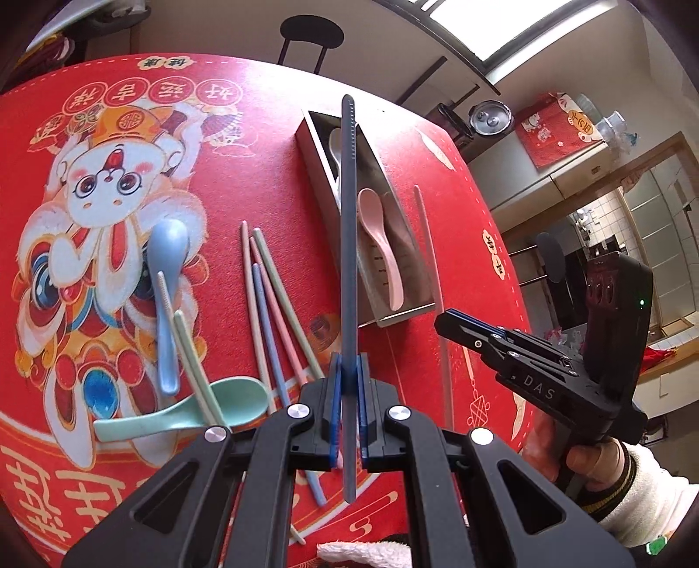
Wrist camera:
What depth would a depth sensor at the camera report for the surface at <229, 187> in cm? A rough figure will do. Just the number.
24

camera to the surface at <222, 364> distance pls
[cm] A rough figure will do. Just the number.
19

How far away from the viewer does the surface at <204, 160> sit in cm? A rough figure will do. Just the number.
23

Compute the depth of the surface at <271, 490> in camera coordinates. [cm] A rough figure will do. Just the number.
5

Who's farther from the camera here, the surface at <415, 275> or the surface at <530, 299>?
surface at <530, 299>

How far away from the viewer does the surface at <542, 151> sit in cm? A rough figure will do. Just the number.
121

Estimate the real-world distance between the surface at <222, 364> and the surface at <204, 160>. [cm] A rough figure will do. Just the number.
21

